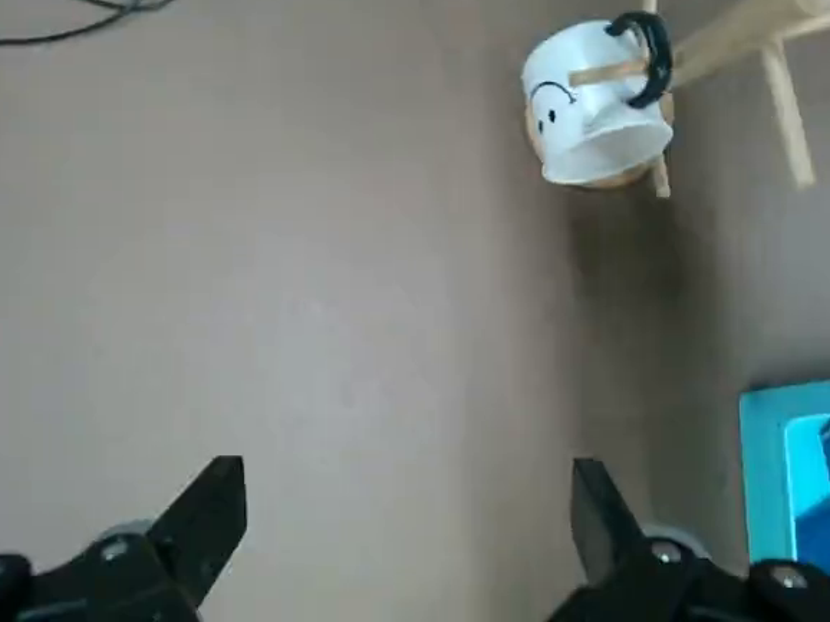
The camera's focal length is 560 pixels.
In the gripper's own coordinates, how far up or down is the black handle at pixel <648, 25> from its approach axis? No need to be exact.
19 cm up
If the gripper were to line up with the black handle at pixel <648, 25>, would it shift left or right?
right
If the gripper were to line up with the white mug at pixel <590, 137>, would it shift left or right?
right
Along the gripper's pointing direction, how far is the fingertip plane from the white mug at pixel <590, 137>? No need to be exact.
24 cm
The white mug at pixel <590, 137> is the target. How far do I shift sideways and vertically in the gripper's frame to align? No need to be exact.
11 cm right / 12 cm up
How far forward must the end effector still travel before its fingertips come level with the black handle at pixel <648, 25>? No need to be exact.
22 cm
